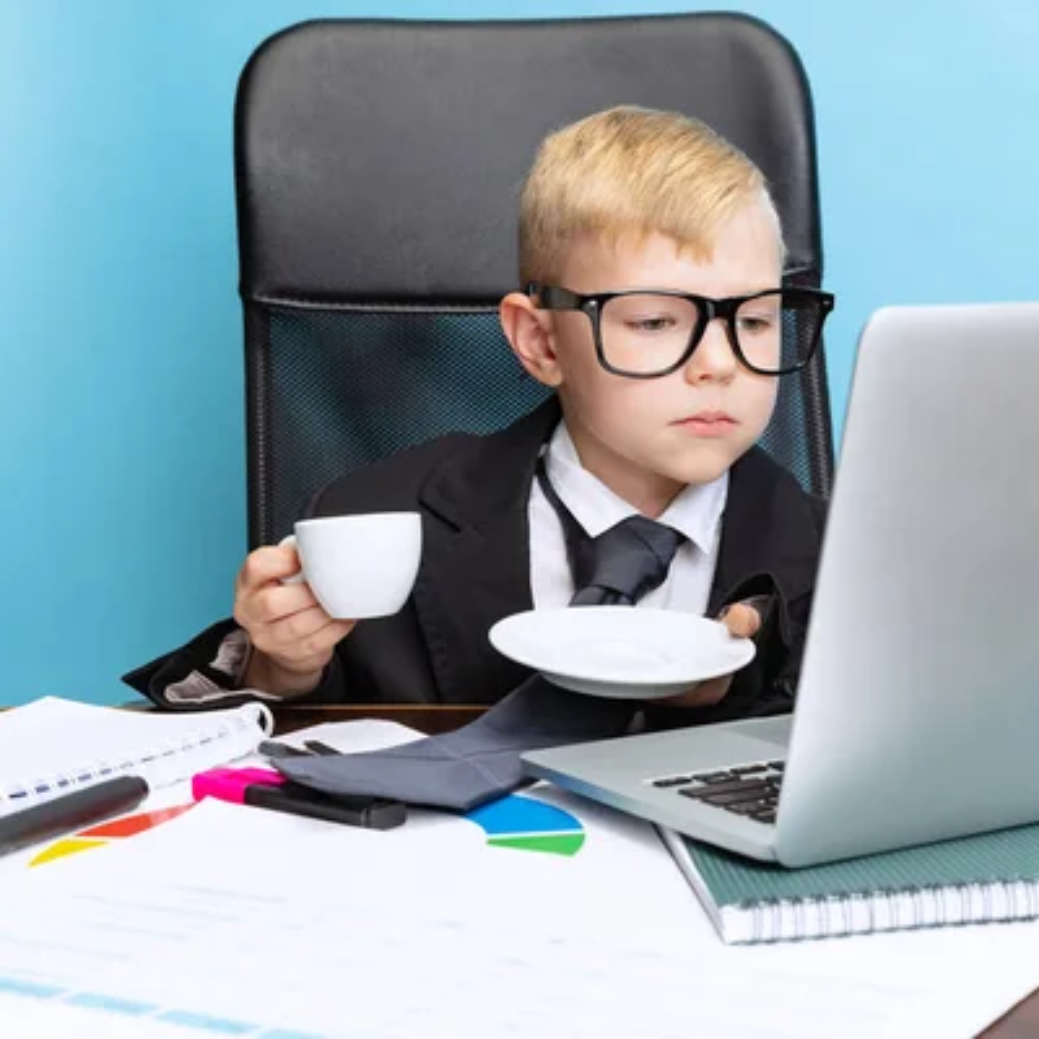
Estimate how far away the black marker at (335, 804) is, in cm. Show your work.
Opposite edges: (244, 792), (405, 819)
Actual size parallel to the image plane ≈ 8.1 cm
Apparent size = √((405 − 244)² + (819 − 792)²) = 163 px
Focal length ≈ 3630 px
Depth = focal length × actual size / apparent size = 3630 × 8.1 / 163 = 180.4 cm
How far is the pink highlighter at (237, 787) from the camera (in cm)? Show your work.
Opposite edges: (190, 782), (284, 782)
Actual size parallel to the image plane ≈ 4.8 cm
Apparent size = 284 − 190 = 94 px
Depth = focal length × actual size / apparent size = 3630 × 4.8 / 94 = 185.4 cm
